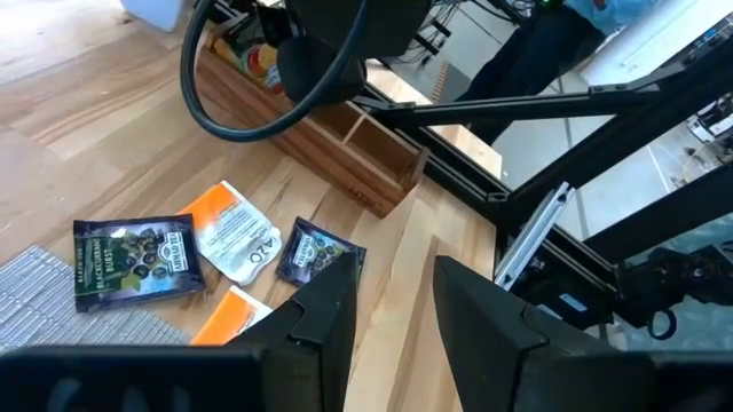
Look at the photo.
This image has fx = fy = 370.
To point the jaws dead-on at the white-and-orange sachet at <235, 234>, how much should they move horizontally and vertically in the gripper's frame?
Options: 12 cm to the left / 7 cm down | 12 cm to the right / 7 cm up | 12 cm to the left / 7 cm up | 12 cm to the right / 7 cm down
12 cm to the left / 7 cm down
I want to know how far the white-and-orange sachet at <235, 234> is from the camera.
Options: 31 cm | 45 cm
31 cm
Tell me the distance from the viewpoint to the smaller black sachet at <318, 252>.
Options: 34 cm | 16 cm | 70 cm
34 cm
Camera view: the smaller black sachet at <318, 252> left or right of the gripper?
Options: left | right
left
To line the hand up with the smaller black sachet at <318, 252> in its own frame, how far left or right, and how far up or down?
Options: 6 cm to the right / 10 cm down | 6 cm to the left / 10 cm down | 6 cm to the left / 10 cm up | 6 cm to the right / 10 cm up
6 cm to the left / 10 cm down
